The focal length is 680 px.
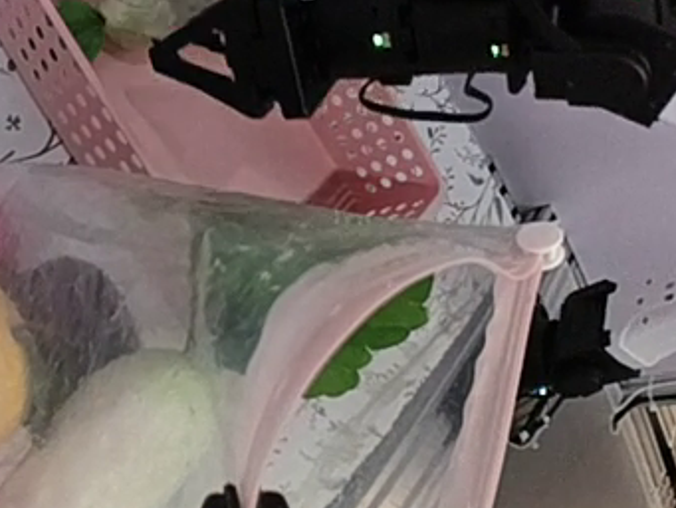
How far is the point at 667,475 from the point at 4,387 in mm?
1020

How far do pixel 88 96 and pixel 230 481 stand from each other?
0.289 metres

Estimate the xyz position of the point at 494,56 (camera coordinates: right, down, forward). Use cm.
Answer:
(7.8, -9.4, 31.4)

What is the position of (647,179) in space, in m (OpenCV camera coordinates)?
(0.346, -0.074, 0.700)

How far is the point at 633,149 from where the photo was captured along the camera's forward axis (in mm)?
686

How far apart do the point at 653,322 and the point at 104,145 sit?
1.394 ft

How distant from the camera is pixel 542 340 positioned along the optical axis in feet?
1.988

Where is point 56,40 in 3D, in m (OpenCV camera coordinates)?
(-0.145, -0.110, 0.317)

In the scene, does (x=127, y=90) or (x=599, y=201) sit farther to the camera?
(x=599, y=201)

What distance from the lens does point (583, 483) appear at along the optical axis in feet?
2.469

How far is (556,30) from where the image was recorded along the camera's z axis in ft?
0.909

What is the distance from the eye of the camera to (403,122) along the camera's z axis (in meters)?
0.485

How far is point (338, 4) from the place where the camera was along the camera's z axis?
1.052 feet

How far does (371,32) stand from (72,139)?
184 millimetres

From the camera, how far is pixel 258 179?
1.577 feet

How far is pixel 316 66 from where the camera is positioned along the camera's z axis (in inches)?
13.37

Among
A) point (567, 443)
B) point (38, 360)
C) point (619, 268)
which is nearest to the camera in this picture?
point (38, 360)

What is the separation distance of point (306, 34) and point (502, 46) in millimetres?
99

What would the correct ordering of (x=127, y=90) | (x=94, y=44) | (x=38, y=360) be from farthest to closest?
(x=127, y=90), (x=94, y=44), (x=38, y=360)

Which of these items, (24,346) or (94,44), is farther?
(94,44)

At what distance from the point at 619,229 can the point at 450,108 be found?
0.261 metres

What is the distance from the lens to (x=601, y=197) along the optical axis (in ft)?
2.448
